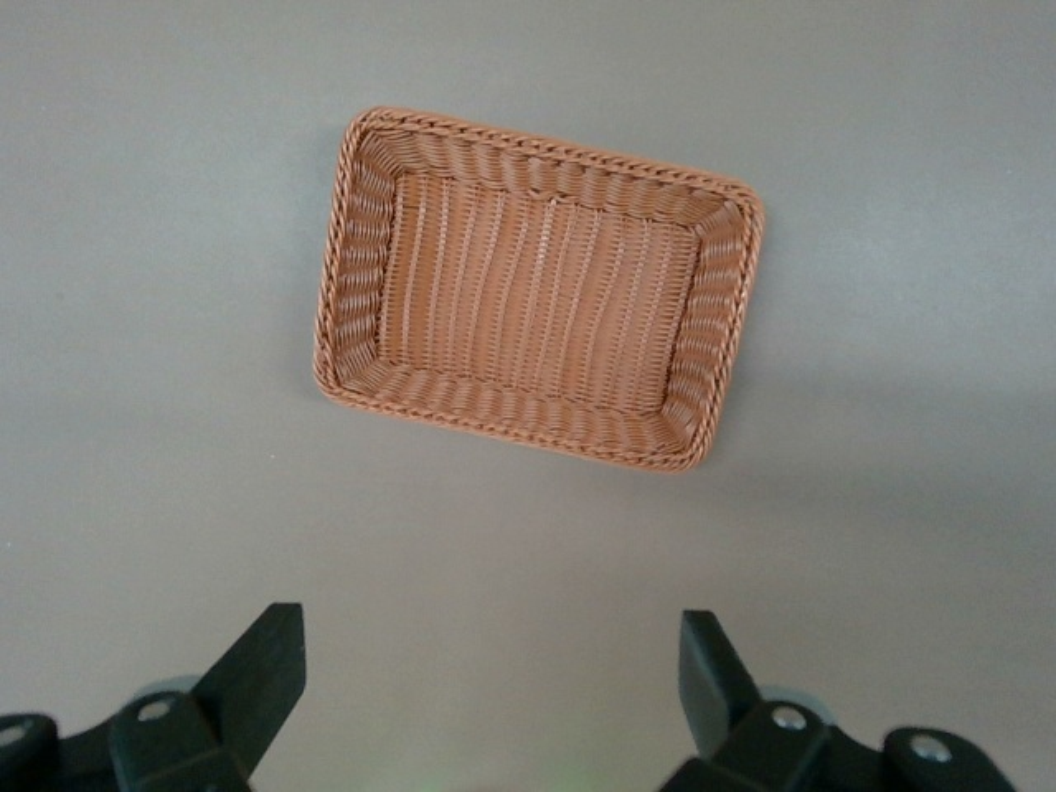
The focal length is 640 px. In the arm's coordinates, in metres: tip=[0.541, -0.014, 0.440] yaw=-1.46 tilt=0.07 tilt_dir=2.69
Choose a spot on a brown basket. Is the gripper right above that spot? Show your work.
Brown basket: at (530, 289)
Spot straight below the gripper: (538, 404)
Gap right in the image: about -0.006 m
Gap up in the image: about 0.103 m
Image right, in the arm's axes = (cos(yaw), sin(yaw)) = (cos(-1.46), sin(-1.46)) = (0.111, -0.994)
Image up, in the arm's axes = (-sin(yaw), cos(yaw)) = (0.994, 0.111)
Move = gap right * image right + gap up * image up = -0.006 * (0.111, -0.994) + 0.103 * (0.994, 0.111) = (0.102, 0.017) m
Goal = tip + move = (0.541, -0.014) + (0.102, 0.017) = (0.643, 0.003) m
Distance to move = sqrt(0.102^2 + 0.017^2) = 0.103 m
Lined up (within 0.02 m)? 0.103 >= 0.02, so no
